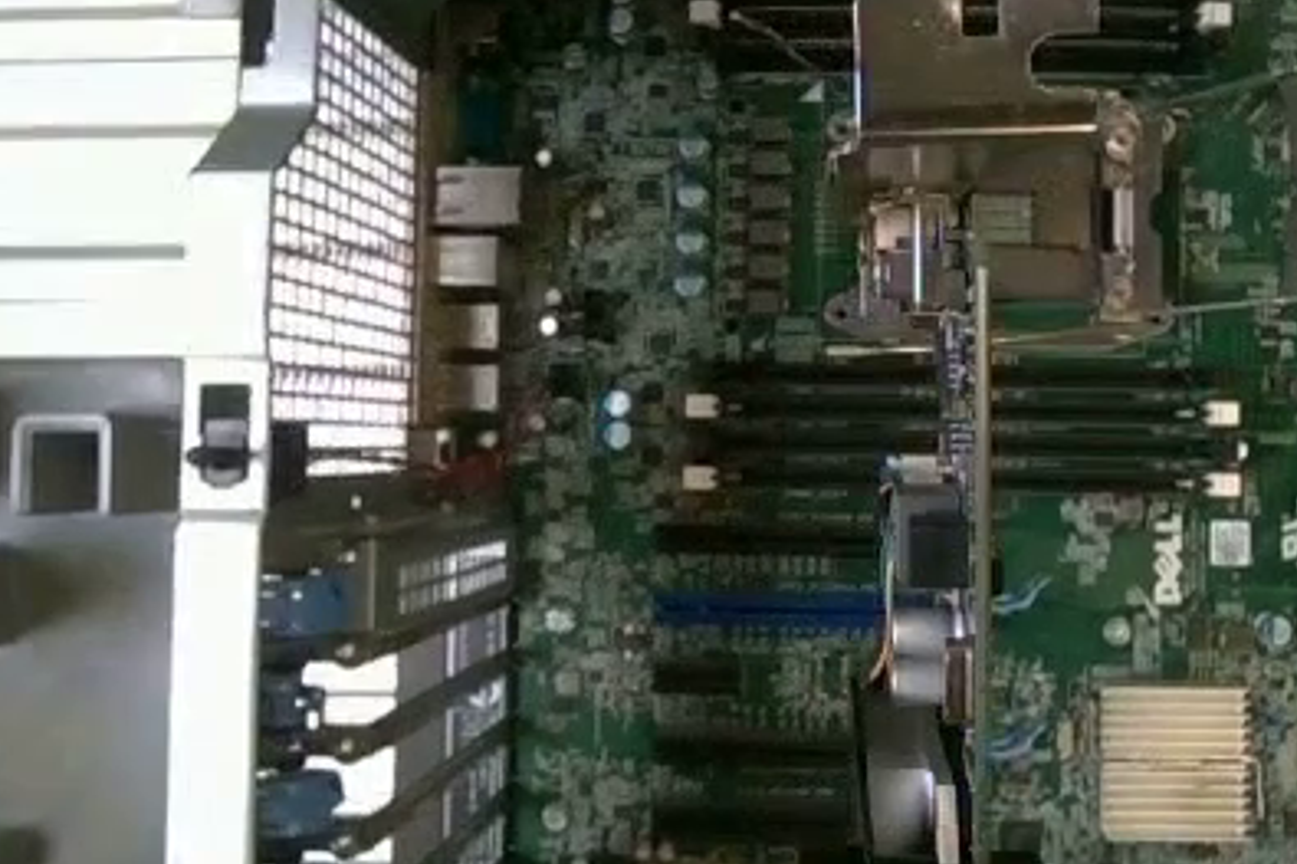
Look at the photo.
The heatsink measures 4.3 centimetres across.
